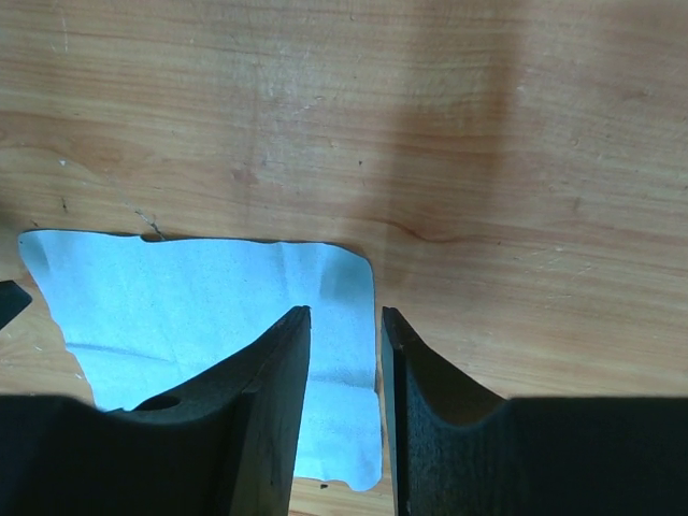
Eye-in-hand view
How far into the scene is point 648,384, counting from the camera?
15.2cm
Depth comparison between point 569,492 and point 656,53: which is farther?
point 656,53
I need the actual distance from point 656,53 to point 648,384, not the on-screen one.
10.8cm
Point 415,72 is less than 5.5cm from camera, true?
no
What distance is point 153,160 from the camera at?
14.7cm
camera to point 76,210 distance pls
16.5cm
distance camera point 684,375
14.7cm
